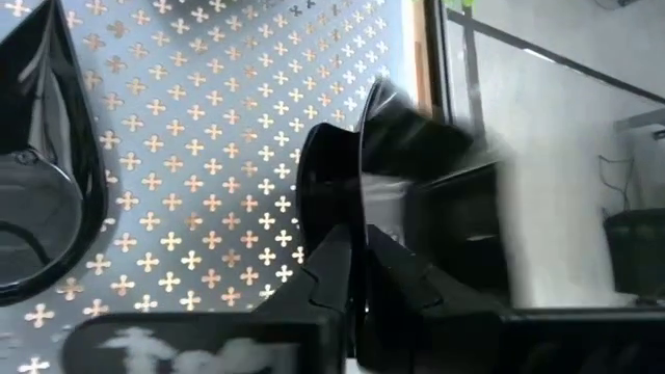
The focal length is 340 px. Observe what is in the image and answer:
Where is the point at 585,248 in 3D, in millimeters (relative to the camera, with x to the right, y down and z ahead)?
(1410, 345, 1836)

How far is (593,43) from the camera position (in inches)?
90.07

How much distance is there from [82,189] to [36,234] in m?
0.02

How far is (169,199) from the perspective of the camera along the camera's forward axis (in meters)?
0.14

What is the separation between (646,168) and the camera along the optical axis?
90.28 inches

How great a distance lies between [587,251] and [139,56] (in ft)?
7.57

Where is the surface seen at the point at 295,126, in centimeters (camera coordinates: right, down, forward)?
(-1.7, -3.0, 17.0)

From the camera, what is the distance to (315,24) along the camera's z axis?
0.18 metres

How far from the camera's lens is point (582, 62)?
7.148 feet

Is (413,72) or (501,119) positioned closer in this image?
(413,72)

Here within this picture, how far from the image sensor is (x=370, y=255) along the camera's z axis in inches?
3.58

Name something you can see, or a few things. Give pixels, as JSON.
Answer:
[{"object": "black plate", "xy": [384, 136]}]

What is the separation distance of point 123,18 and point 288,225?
0.12 m

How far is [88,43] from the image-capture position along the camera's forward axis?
0.14 meters

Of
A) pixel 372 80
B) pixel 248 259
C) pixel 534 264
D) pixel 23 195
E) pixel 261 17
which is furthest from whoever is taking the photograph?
pixel 534 264

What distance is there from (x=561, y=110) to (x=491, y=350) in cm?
239.9

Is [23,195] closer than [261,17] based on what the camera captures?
Yes

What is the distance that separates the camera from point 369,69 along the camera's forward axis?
0.644ft
